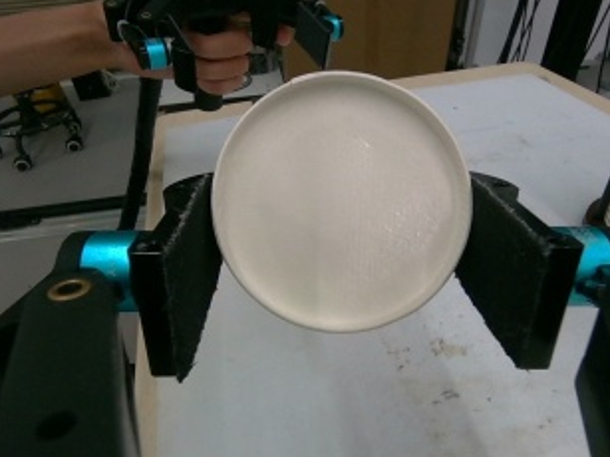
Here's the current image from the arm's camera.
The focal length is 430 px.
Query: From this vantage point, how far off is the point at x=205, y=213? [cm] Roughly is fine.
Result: About 10 centimetres.
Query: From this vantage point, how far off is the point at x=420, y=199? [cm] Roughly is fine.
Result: About 10 centimetres.
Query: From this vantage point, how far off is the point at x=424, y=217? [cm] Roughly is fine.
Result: About 10 centimetres.
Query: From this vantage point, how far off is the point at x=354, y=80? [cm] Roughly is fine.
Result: About 9 centimetres.
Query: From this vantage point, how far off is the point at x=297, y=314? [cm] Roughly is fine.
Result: About 9 centimetres.
